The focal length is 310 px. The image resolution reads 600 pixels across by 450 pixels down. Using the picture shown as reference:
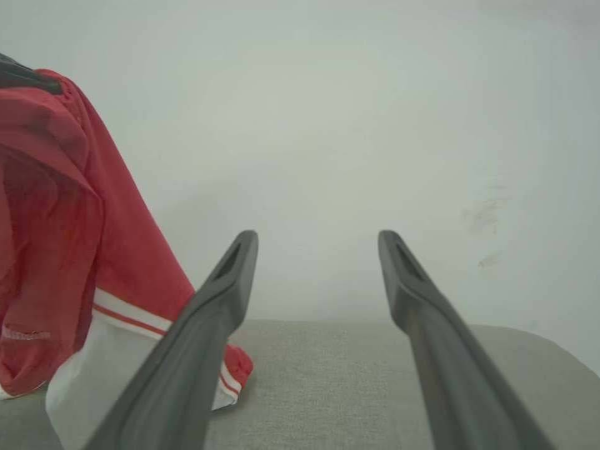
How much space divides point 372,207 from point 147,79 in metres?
0.46

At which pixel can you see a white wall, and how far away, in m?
(354, 124), 0.523 m

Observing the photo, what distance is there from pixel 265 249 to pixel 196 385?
0.54 meters

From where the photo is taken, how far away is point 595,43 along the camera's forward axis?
44.9 centimetres

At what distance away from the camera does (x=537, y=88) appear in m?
0.48

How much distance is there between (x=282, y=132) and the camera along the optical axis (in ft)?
1.77

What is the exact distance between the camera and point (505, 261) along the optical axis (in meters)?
0.56

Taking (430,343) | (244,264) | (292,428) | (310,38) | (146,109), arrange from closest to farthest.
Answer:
(430,343)
(244,264)
(292,428)
(310,38)
(146,109)

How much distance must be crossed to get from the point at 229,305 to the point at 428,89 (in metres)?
0.54

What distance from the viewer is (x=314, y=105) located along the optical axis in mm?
521

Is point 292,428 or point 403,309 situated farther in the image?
point 292,428

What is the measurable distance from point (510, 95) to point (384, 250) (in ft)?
1.82

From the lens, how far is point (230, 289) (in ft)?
0.28

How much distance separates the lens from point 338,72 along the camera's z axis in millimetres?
504

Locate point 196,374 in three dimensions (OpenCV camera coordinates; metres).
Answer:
(-0.022, 0.032, 0.066)

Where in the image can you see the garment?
(36,219)

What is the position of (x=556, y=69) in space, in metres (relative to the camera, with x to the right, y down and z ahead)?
(0.427, -0.260, 0.467)

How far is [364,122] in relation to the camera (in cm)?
52.0

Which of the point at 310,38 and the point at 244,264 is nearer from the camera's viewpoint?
the point at 244,264
